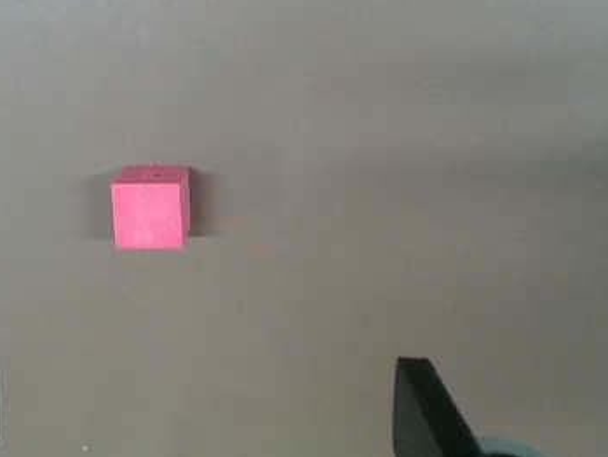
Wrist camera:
Tapping the red-pink cube at pixel 150,192 on its right edge sends it which way, toward the centre or away from the centre of the image?
[1] toward the centre
[2] away from the centre
[2] away from the centre
Would the red-pink cube at pixel 150,192 have to move rightward in the picture to reach its centre?
[1] yes
[2] no
[1] yes
